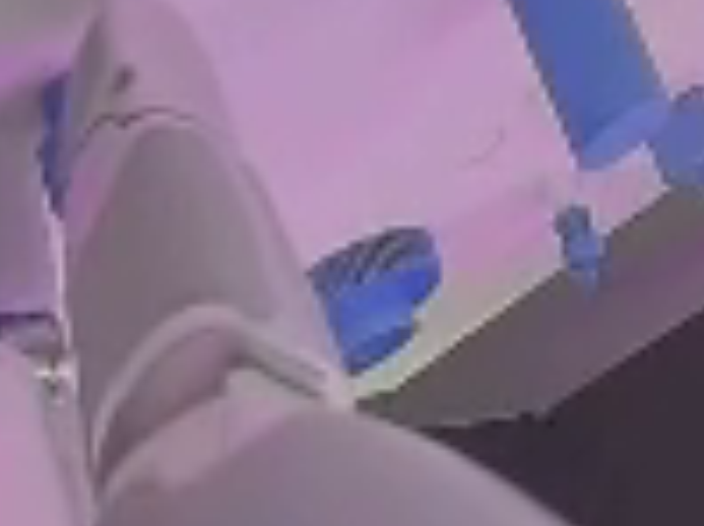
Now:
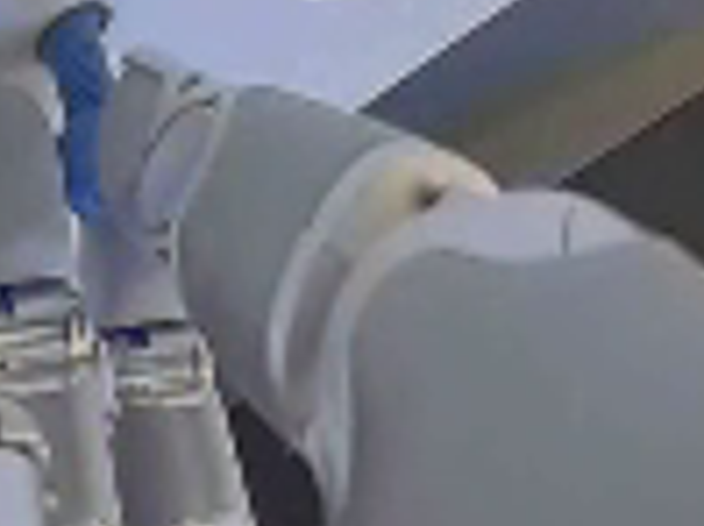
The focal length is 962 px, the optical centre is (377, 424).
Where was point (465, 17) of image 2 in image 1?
out of view
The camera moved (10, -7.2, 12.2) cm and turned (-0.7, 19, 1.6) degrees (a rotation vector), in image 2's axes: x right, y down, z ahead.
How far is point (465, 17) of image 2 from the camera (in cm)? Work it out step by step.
In image 1: out of view, so can't triangulate
Estimated depth ≈ 22.8 cm
